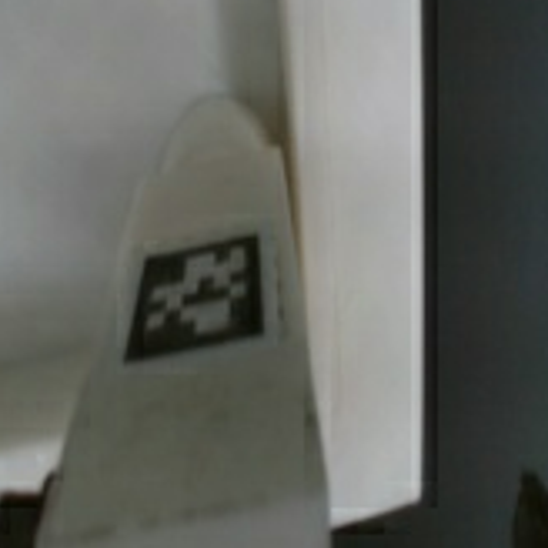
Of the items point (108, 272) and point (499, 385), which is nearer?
point (108, 272)

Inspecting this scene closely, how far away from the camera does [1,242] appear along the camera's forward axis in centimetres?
13.5

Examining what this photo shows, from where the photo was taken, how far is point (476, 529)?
0.18 meters

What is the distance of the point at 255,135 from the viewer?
130 mm

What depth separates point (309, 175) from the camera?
0.12 meters

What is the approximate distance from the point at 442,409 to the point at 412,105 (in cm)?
7.4

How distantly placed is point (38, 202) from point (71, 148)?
1.2cm

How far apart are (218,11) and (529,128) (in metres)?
0.09

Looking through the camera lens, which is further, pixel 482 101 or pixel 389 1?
pixel 482 101

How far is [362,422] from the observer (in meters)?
0.13

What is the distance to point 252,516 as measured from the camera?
2.68 inches

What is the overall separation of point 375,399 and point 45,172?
0.09 meters

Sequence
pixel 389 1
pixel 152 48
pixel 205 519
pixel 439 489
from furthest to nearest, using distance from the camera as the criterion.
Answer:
pixel 439 489
pixel 152 48
pixel 389 1
pixel 205 519

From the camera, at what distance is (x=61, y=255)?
0.14 m

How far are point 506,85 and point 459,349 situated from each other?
4.6 centimetres

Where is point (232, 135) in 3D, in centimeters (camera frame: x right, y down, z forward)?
(-1.0, -1.9, 12.8)

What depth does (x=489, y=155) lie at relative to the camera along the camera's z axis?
149 mm

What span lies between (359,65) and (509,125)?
0.200 ft

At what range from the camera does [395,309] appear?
0.12 meters

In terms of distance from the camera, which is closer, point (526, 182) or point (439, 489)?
point (526, 182)

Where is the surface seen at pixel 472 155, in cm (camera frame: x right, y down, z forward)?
(5.5, -1.9, 14.8)

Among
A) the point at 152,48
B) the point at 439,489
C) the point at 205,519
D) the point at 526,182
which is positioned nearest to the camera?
the point at 205,519

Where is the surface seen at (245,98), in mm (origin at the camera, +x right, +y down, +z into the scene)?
(-7, -25, 134)
